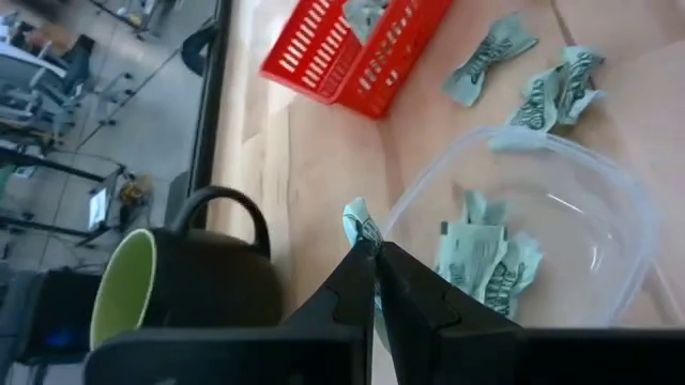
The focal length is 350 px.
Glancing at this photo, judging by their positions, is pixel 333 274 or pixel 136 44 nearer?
pixel 333 274

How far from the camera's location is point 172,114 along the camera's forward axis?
8.899 ft

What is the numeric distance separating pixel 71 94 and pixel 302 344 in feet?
14.709

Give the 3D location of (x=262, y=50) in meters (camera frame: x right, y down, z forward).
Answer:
(-0.101, -0.176, 0.419)

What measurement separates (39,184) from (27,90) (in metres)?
0.904

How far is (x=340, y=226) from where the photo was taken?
0.261m

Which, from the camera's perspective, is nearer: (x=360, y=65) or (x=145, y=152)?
(x=360, y=65)

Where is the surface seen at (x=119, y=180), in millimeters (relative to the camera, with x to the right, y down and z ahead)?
(-1831, -127, 2782)

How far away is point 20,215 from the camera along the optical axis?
323.9cm

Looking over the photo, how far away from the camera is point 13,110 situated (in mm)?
3308

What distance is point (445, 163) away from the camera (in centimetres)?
22.3

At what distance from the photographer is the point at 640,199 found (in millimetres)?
156

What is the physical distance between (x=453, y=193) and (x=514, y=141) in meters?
0.045

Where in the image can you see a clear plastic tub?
(557, 214)

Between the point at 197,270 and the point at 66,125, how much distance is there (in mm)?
4556

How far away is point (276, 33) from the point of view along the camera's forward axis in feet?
1.351

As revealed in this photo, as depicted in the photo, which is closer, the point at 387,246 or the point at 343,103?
the point at 387,246

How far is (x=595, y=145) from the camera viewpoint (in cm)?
17.3
